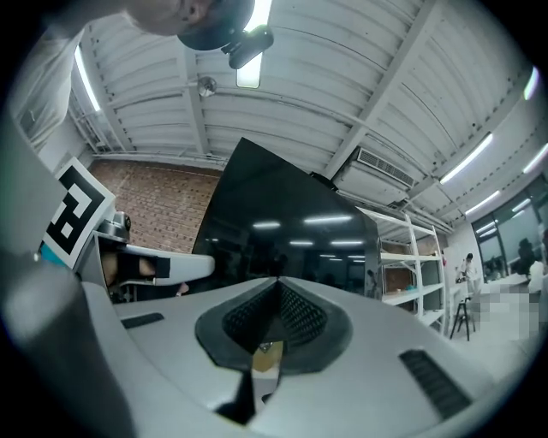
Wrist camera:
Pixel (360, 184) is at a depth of 173.8 cm.
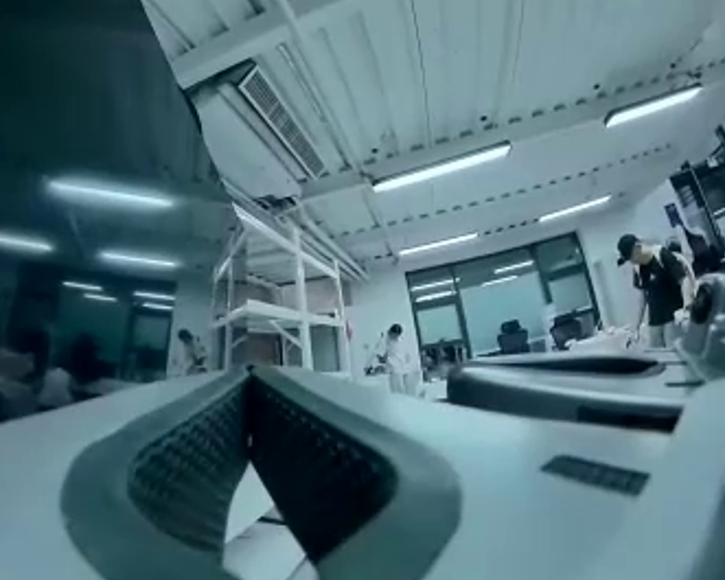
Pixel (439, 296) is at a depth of 578.8 cm.
